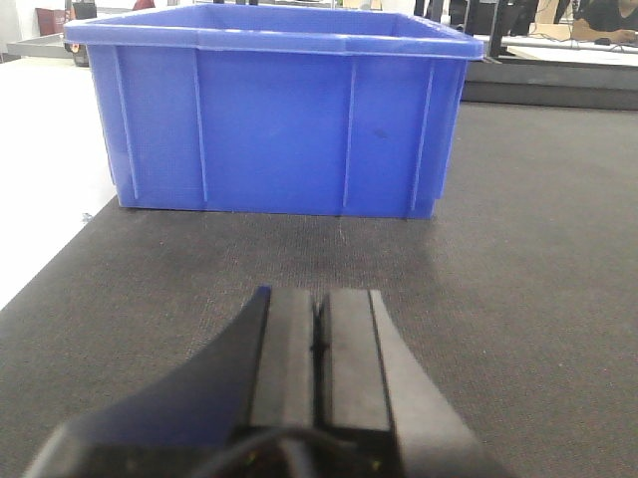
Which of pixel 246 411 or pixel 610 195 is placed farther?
pixel 610 195

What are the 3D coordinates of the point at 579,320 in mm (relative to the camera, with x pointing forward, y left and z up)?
(352, -193, -73)

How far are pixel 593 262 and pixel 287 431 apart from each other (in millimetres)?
441

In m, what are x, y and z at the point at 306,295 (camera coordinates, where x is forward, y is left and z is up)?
(0.111, 0.000, -0.017)

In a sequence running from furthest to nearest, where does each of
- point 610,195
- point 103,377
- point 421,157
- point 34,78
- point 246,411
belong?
point 34,78
point 610,195
point 421,157
point 103,377
point 246,411

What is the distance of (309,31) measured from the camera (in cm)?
82.0

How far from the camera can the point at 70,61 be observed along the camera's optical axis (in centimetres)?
149.7

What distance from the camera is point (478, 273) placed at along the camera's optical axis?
1.325 ft

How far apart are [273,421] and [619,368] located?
0.315 meters

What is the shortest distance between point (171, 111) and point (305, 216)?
0.158 m

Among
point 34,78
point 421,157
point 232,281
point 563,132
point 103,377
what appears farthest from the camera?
point 34,78

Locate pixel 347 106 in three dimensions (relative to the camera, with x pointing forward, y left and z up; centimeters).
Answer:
(43.9, -3.6, 10.0)

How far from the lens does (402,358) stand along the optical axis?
91mm

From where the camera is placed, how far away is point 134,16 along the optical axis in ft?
1.602

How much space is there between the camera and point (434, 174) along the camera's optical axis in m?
0.471

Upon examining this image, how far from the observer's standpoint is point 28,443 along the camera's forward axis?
242 mm

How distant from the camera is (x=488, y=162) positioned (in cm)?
67.0

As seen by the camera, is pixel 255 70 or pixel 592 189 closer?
pixel 255 70

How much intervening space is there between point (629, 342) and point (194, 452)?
1.183 feet

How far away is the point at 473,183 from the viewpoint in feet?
1.958

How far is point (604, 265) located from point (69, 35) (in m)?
0.486

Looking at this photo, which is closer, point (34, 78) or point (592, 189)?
point (592, 189)

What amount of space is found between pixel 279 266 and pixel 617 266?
28.9cm
